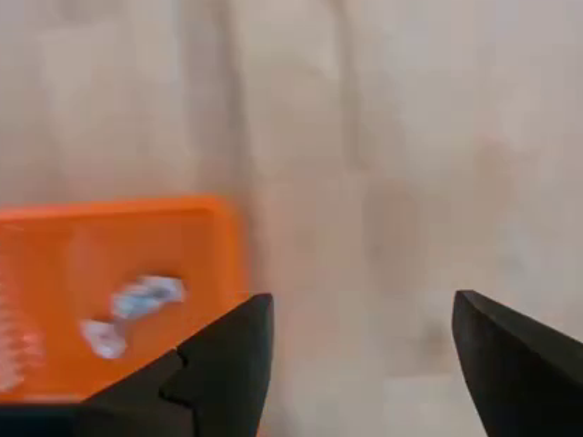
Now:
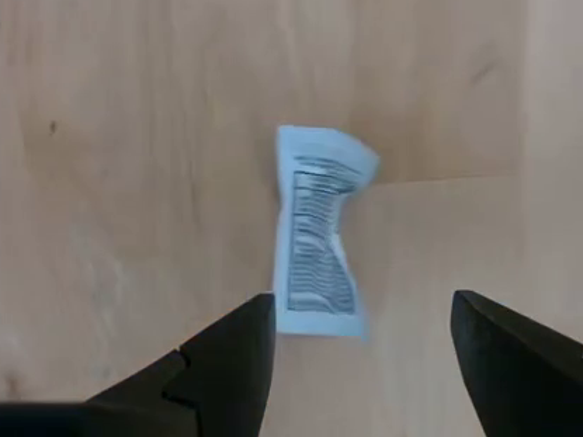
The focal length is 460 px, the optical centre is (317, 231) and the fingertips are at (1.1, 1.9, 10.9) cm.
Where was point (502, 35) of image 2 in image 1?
out of view
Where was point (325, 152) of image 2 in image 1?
out of view
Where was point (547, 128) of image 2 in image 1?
out of view
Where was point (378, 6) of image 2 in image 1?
out of view
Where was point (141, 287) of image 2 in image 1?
[543, 256]
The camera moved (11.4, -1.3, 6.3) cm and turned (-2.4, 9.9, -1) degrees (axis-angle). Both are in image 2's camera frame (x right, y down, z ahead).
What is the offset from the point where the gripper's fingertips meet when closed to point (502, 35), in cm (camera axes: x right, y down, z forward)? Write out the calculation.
In image 1: out of view, so can't triangulate
Depth by eye ≈ 12.3 cm
Right of the camera = (x - centre x) * depth / focal length = (502 - 317) * 12.3 / 460 = 4.9 cm
Down from the camera = (y - centre y) * depth / focal length = (35 - 231) * 12.3 / 460 = -5.2 cm
From the fingertips = (right, down, depth) - fingertips = (4.9, -5.2, 12.3) - (1.1, 1.9, 10.9) = (3.8, -7.1, 1.4) cm
Would closing now pinch that exact spot? no
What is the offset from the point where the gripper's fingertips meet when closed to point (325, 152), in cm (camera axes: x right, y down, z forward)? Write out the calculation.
In image 1: out of view, so can't triangulate
Depth by eye ≈ 13.0 cm
Right of the camera = (x - centre x) * depth / focal length = (325 - 317) * 13.0 / 460 = 0.2 cm
Down from the camera = (y - centre y) * depth / focal length = (152 - 231) * 13.0 / 460 = -2.2 cm
From the fingertips = (right, down, depth) - fingertips = (0.2, -2.2, 13.0) - (1.1, 1.9, 10.9) = (-0.9, -4.1, 2.1) cm
Would closing now pinch that exact spot? no
